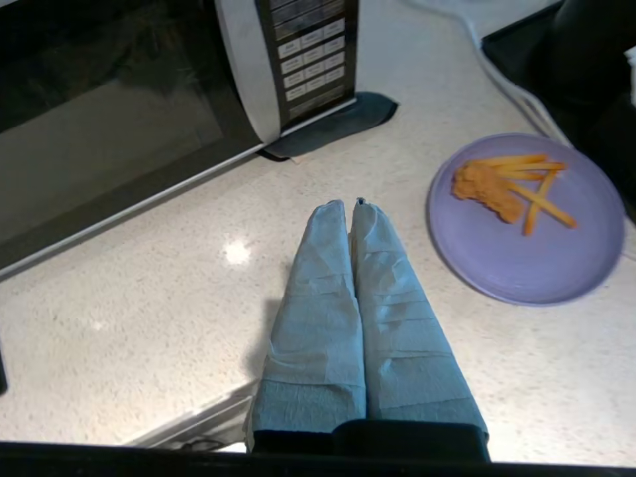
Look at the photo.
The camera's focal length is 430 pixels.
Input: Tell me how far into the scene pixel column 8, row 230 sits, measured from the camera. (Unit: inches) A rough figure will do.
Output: Depth: 16 inches.
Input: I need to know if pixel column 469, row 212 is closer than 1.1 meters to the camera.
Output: yep
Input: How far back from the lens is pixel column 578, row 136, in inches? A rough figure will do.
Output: Depth: 20 inches.
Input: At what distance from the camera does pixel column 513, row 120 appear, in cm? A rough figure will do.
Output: Around 52 centimeters.
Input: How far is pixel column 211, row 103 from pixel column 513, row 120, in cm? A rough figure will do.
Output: Around 36 centimeters.
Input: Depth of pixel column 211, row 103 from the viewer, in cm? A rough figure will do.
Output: It's roughly 39 centimeters from the lens.
